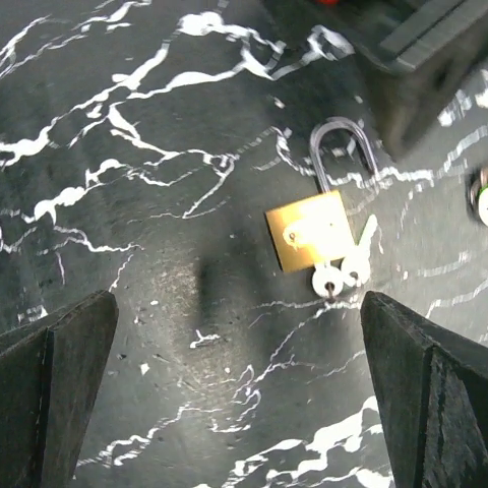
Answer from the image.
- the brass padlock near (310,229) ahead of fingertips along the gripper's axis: 2.4 in
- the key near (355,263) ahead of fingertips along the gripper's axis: 2.0 in
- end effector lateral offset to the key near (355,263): 2.2 in right
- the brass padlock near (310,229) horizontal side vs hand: right
